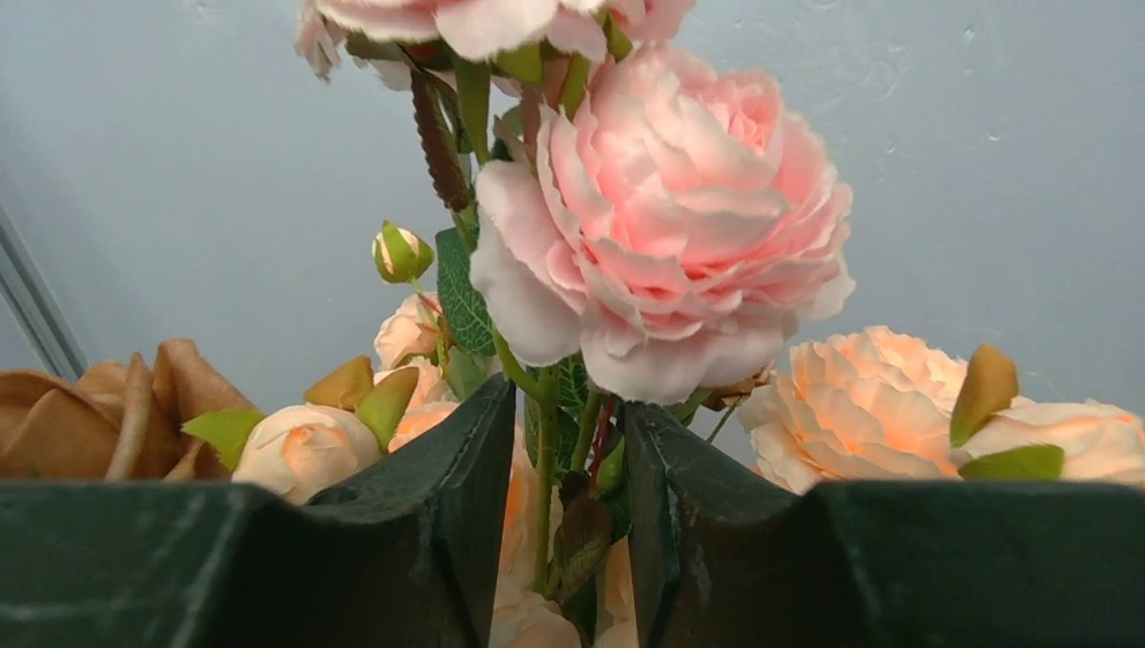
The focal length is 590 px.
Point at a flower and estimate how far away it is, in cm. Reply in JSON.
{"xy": [658, 257], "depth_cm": 9.6}
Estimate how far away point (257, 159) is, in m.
0.531
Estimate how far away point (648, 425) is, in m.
0.109
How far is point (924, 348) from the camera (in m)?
0.170
